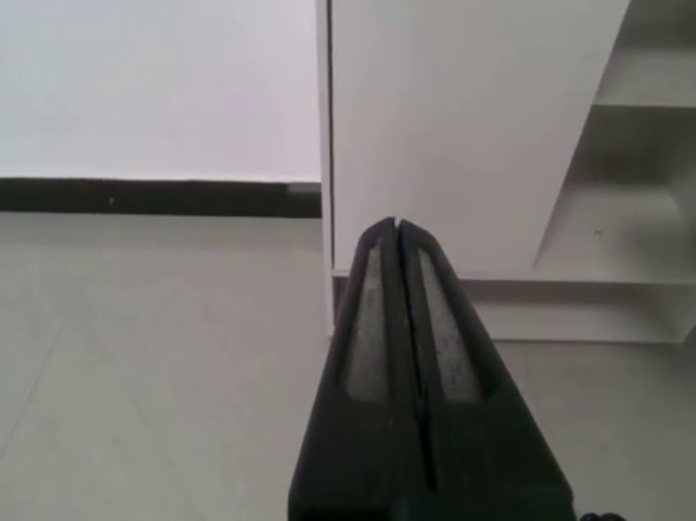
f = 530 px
- the spot at pixel (675, 77) depth (from camera): 61.8 centimetres
- camera-to-spot at pixel (313, 298) distance: 86.2 centimetres
- depth order the spot at pixel (476, 168) vs the spot at pixel (654, 285) - farther: The spot at pixel (654, 285)
- closer to viewer the spot at pixel (287, 425) vs the spot at pixel (207, 201): The spot at pixel (287, 425)
